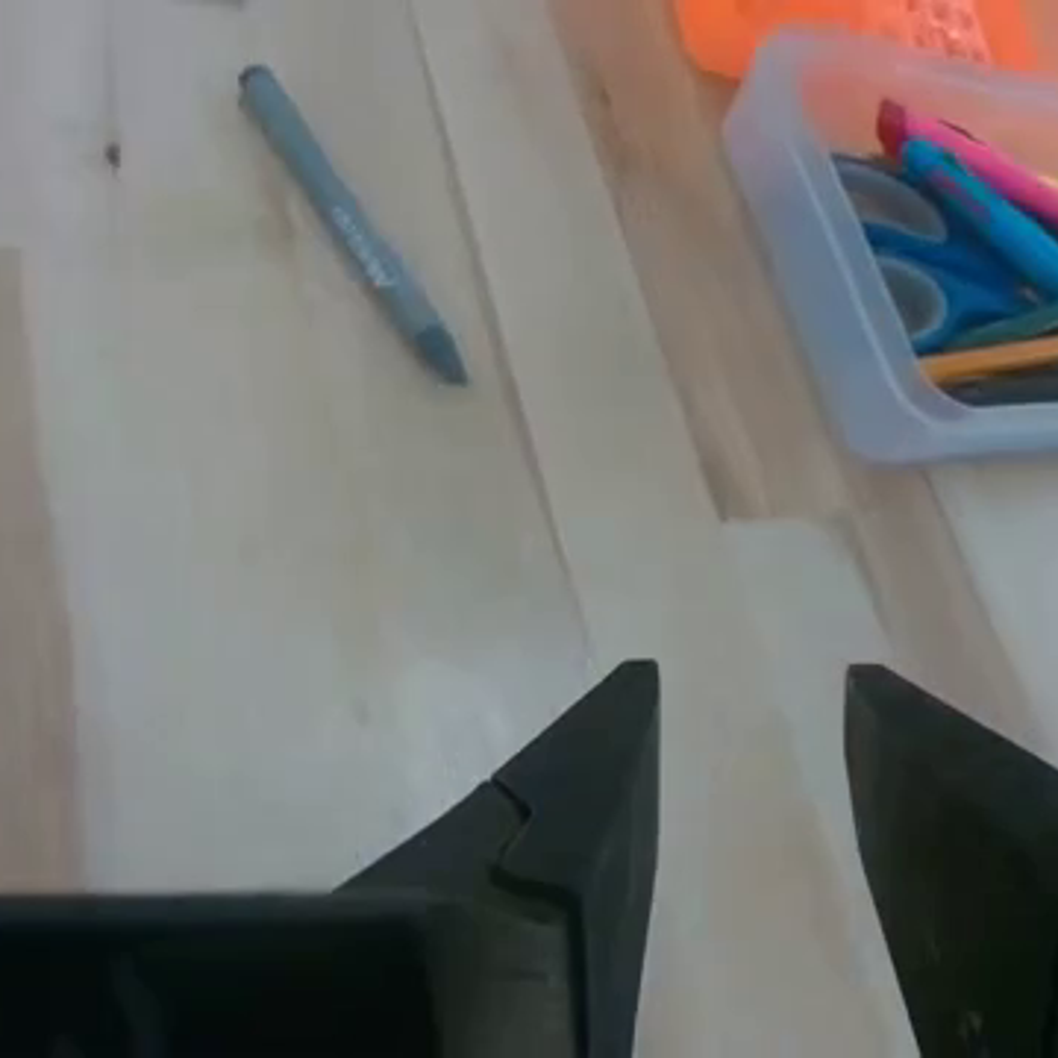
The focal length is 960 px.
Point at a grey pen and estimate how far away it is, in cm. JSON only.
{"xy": [362, 248], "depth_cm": 21.7}
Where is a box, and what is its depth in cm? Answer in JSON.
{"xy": [821, 77], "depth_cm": 29.0}
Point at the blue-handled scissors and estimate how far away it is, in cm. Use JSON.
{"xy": [950, 283], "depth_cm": 30.0}
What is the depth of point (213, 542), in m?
0.18
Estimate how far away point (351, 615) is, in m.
0.18
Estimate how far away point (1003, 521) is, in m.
0.29
